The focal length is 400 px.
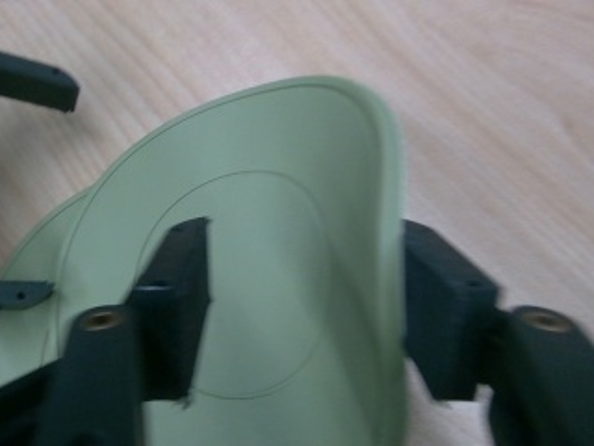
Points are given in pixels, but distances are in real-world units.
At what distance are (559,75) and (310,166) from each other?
0.114 m

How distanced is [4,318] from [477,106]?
222 millimetres

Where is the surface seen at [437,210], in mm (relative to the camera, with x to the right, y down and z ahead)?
(55, -5, 166)

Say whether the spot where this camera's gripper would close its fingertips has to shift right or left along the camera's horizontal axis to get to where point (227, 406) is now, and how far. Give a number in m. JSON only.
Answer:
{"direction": "left", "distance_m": 0.020}

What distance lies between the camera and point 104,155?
197mm

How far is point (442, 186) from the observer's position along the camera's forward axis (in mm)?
169

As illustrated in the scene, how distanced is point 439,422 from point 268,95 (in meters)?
0.140

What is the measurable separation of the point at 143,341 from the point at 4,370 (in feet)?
0.436

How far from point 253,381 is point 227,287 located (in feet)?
0.115

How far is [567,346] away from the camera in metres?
0.065

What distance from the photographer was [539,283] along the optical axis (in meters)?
0.152

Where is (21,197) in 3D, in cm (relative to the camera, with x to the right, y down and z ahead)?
(-14.3, -1.3, 19.7)

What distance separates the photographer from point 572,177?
0.535 feet

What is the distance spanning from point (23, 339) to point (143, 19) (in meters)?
0.179

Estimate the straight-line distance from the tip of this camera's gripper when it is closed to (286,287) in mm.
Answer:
28

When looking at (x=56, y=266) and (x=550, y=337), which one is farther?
(x=56, y=266)

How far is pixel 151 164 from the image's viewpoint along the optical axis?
17.3 centimetres

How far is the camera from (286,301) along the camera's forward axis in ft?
0.439

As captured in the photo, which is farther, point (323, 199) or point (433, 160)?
point (433, 160)

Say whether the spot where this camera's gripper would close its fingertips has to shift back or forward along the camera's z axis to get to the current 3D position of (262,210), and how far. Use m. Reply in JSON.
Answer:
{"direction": "forward", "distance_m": 0.042}

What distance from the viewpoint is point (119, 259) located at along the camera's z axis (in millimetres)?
160

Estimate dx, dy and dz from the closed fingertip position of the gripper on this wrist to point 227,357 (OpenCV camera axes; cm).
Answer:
(-2.2, 3.8, 1.8)

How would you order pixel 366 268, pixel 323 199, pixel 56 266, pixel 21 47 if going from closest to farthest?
pixel 366 268 < pixel 323 199 < pixel 56 266 < pixel 21 47

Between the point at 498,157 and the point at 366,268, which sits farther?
the point at 498,157

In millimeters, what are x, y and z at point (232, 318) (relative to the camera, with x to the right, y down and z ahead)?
(-22, 33, 137)

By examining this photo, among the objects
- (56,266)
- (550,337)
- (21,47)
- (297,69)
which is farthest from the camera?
(21,47)

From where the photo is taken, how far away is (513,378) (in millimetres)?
66
